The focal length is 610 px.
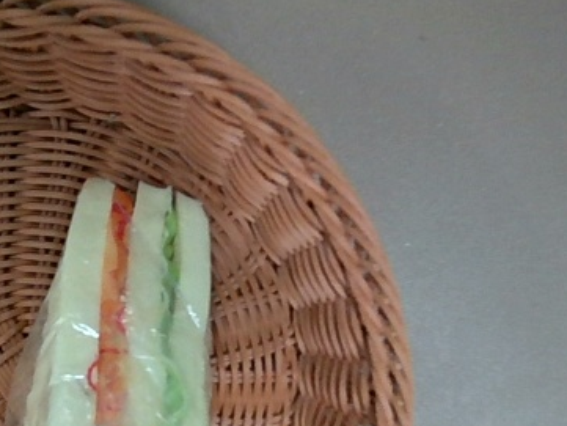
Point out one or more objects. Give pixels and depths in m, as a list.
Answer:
- triangular white-bread sandwich (118,423): 0.189 m

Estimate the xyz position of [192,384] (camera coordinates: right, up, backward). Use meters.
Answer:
(-0.031, -0.059, -0.203)

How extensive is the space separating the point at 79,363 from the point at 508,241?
188 millimetres

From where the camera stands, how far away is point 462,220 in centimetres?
27.2

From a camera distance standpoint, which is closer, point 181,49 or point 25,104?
point 181,49

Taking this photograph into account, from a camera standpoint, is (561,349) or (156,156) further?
(561,349)

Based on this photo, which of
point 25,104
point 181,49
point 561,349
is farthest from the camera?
point 561,349

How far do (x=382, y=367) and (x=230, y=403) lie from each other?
65 millimetres

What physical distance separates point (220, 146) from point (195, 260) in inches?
1.70

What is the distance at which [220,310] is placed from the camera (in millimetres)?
246

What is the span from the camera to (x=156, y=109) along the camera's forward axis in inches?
8.80

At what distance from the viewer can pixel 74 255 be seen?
202 mm

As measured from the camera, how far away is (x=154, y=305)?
0.20m

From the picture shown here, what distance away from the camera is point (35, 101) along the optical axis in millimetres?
232

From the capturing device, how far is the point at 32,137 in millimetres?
239

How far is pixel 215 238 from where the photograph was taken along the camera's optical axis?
24.3 centimetres

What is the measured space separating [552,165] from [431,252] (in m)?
0.07

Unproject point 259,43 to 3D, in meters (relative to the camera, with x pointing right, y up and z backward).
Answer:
(-0.010, 0.070, -0.259)
